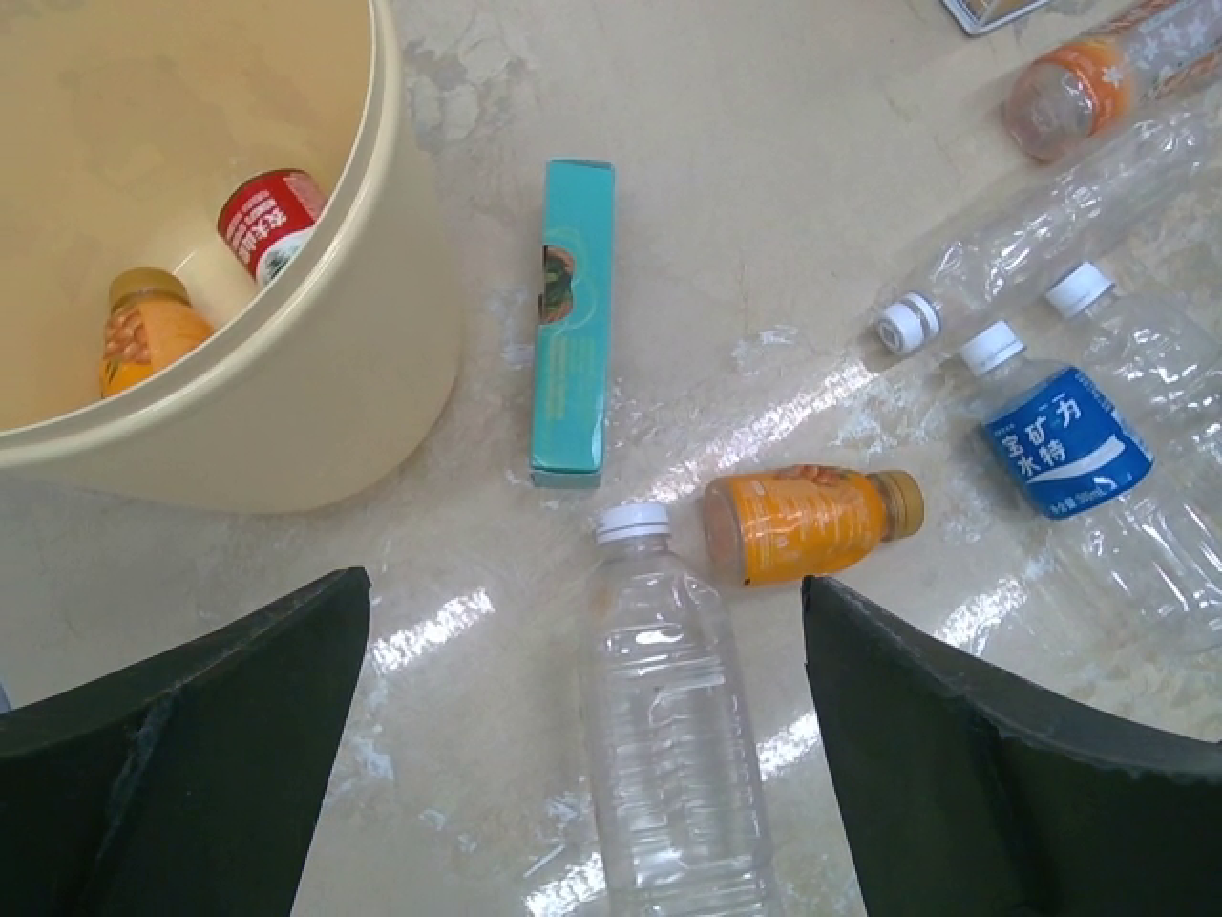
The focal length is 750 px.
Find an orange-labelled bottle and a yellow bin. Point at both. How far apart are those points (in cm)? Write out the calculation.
Orange-labelled bottle: at (778, 526), depth ≈ 38.6 cm
Yellow bin: at (142, 106), depth ≈ 37.4 cm
Difference in the image plane ≈ 38.9 cm
Depth difference = 38.6 - 37.4 = 1.2 cm
Total distance = √(difference in the image plane² + depth difference²) = √(38.9² + 1.2²) = 38.9 cm
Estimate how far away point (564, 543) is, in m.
0.44
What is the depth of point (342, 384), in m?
0.28
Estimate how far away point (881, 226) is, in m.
0.49
